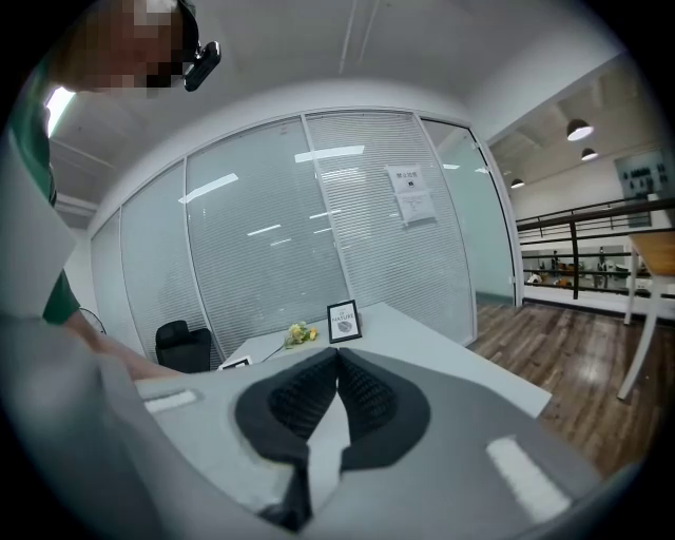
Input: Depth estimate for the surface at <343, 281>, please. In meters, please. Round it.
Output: 1.10
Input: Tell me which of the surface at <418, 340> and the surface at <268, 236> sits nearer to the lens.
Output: surface at <418, 340>
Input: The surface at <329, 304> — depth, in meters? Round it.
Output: 1.09
